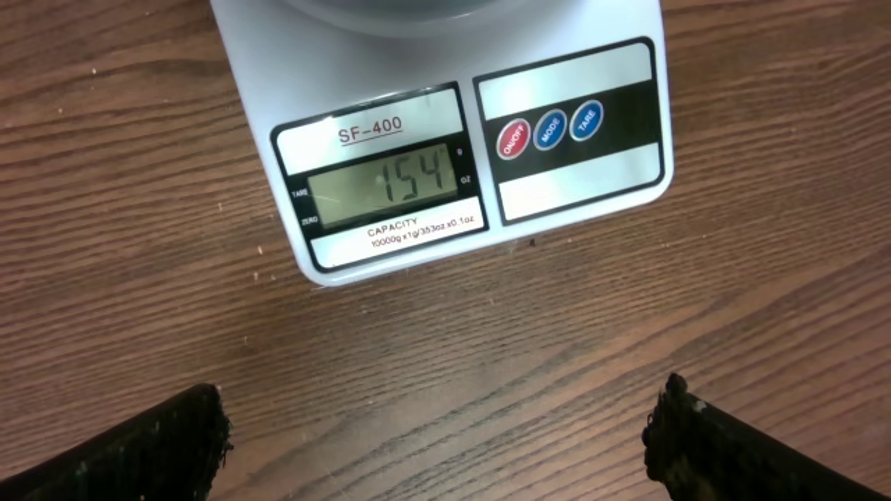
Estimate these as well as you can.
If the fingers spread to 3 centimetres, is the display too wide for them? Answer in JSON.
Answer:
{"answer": false}
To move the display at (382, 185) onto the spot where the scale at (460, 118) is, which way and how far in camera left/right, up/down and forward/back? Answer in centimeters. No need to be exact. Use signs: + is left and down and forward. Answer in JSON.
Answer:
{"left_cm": -3, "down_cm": -2, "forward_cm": 0}
